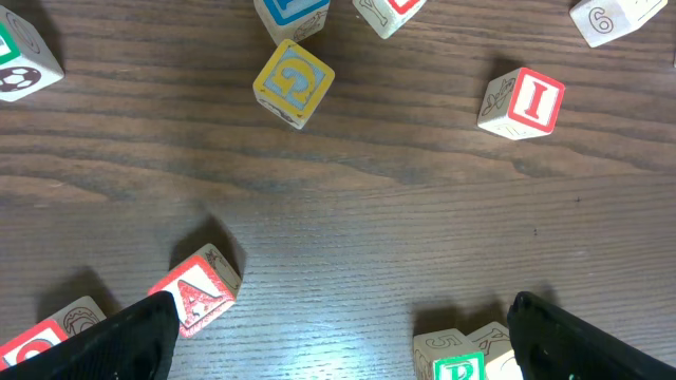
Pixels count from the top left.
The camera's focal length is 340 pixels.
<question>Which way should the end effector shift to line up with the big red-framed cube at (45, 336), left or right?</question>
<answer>left</answer>
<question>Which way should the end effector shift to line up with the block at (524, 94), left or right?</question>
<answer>right</answer>
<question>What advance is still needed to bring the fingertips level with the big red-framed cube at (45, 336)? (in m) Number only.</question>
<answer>0.036</answer>
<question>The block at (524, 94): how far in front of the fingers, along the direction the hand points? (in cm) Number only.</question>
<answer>12.2</answer>
